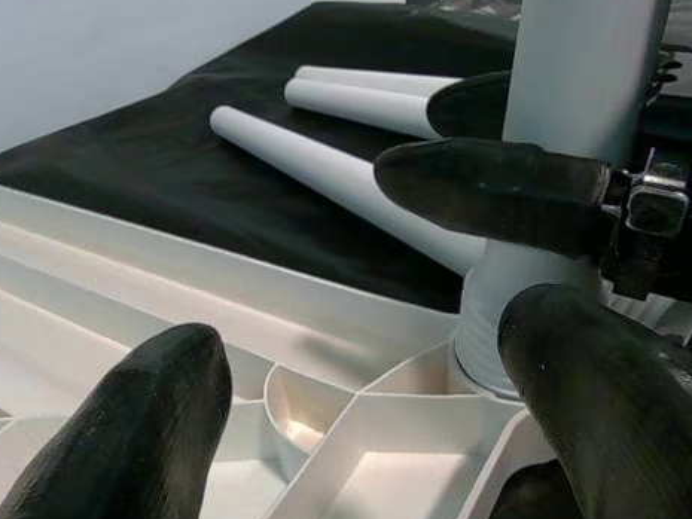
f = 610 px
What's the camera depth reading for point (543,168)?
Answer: 0.158 m
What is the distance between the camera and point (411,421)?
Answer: 0.220 m
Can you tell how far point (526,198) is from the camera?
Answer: 0.160 m
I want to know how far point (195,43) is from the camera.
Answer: 0.678 m
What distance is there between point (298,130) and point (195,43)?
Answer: 0.253 m
